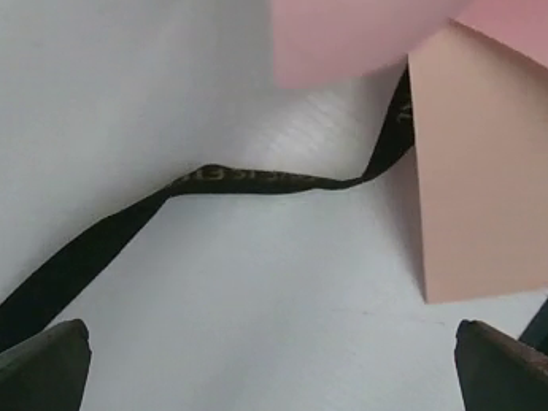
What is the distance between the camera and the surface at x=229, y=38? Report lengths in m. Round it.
0.32 metres.
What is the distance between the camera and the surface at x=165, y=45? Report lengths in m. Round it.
0.31 metres.
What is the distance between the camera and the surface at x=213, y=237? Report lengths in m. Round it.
0.32 metres.
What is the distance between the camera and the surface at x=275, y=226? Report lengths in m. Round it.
0.32 metres.
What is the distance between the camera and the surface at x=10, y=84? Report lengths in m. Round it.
0.31 metres.
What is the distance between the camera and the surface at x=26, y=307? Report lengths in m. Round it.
0.31 metres.
